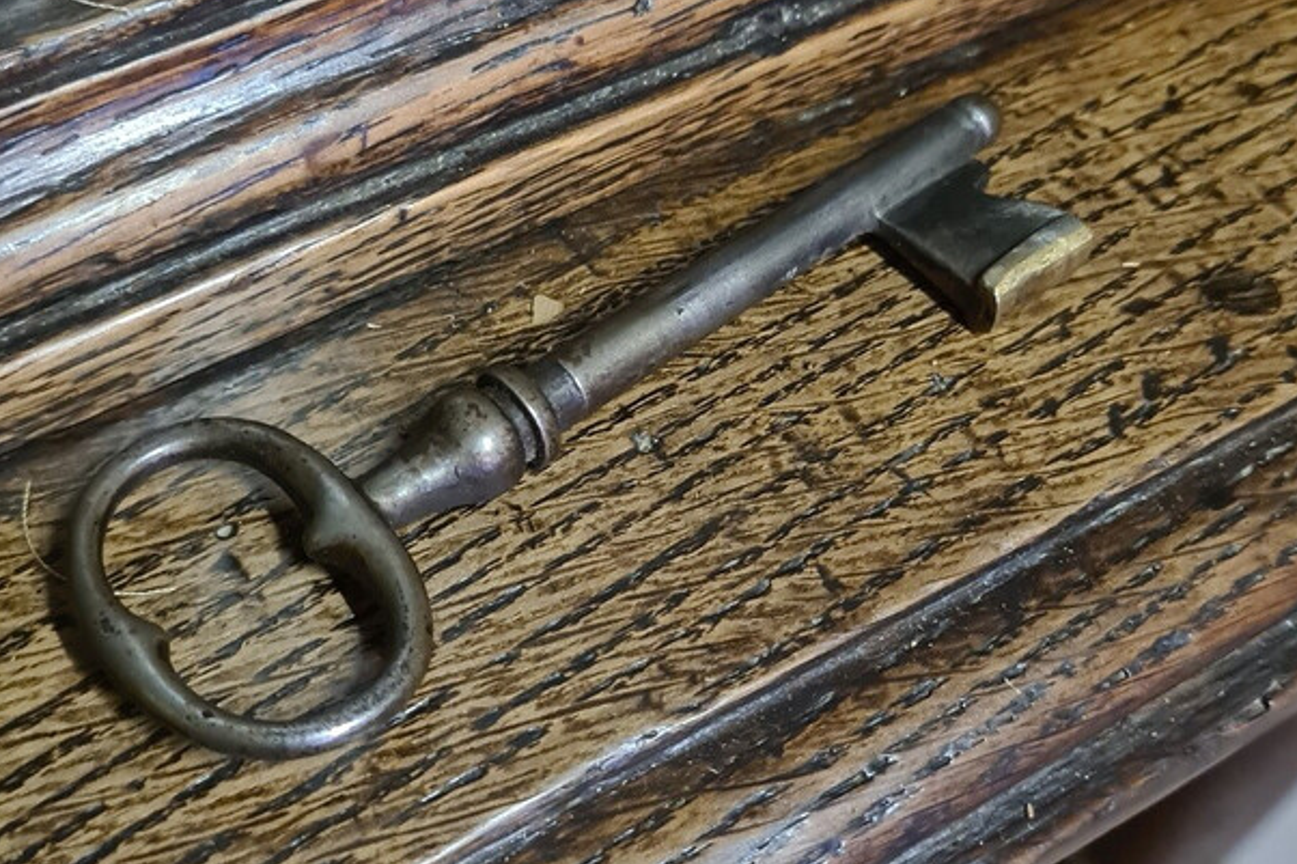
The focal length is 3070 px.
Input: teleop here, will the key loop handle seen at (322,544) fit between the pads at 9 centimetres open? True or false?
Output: true
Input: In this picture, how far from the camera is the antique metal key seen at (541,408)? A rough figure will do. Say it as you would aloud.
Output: thirty-three centimetres
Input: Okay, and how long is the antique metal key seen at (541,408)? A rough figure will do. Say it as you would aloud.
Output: eleven centimetres
